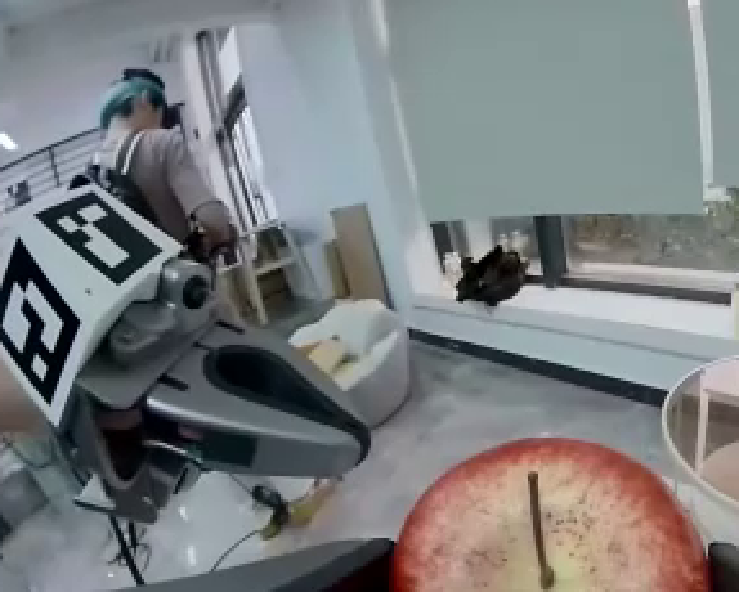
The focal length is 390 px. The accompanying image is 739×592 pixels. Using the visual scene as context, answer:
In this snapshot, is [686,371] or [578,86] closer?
[686,371]

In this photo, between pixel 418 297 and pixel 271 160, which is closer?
pixel 418 297

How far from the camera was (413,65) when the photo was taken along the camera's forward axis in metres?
2.342

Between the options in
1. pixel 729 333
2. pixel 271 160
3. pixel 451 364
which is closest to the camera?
pixel 729 333

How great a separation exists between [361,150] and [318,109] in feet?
2.294

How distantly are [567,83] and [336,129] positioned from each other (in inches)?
74.04

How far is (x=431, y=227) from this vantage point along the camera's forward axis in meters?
2.820

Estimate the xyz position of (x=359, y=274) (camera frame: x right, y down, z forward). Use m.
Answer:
(-0.089, -0.183, 3.439)

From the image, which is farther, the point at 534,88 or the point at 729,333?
the point at 534,88

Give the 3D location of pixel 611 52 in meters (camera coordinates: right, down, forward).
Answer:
(0.856, -1.032, 1.253)

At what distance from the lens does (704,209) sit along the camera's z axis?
1095mm

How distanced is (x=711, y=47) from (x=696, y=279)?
3.306 feet

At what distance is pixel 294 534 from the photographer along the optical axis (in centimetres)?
156.6

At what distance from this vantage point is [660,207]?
1.260m

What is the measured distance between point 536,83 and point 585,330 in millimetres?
1195

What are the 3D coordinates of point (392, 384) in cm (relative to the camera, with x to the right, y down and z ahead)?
(11.1, 48.0, 214.4)

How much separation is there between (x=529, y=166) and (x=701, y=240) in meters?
0.924

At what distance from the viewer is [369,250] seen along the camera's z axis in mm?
3151

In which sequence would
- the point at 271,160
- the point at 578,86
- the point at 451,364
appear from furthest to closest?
the point at 271,160 → the point at 451,364 → the point at 578,86

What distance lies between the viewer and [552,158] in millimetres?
1674

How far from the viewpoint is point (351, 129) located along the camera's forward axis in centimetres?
281.3

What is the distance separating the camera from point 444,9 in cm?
197.8

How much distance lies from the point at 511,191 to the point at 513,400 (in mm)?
1116
